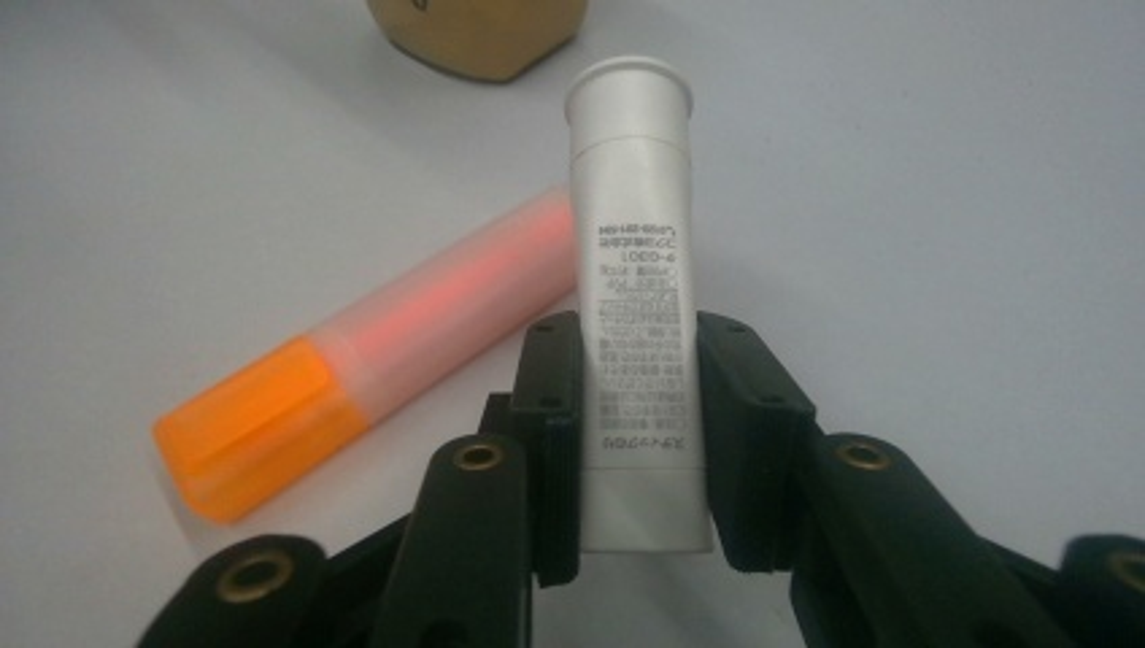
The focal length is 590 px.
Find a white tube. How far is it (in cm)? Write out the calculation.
Location: (635, 295)
Opposite edges: (628, 57), (647, 548)
Size in pixels = √((647 - 628)² + (548 - 57)²) = 491 px
True size ≈ 7.5 cm
Distance from the camera = focal length × true size / size in pixels = 590 × 7.5 / 491 = 9.0 cm
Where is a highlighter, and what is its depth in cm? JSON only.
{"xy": [365, 355], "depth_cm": 12.7}
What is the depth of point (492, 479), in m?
0.065
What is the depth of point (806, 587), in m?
0.070
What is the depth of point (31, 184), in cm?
18.2
